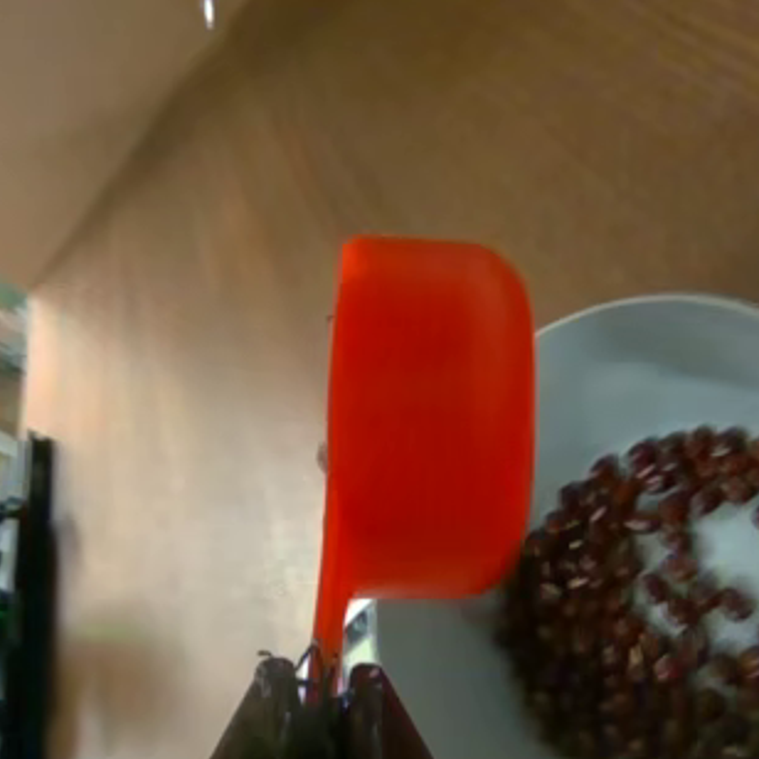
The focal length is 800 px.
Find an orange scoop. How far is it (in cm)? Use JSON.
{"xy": [432, 326], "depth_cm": 10.2}
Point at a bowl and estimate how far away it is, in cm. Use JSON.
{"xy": [664, 363], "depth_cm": 18.8}
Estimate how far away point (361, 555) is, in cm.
9.9
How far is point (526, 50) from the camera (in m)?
0.422
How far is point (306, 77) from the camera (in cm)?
62.8
